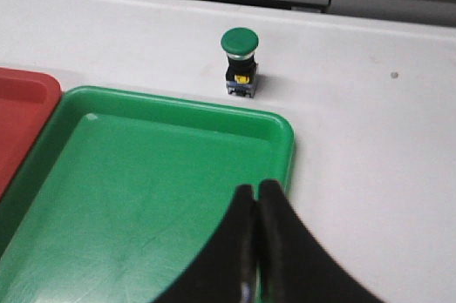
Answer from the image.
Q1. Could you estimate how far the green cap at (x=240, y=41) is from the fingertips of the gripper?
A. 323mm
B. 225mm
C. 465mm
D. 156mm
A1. A. 323mm

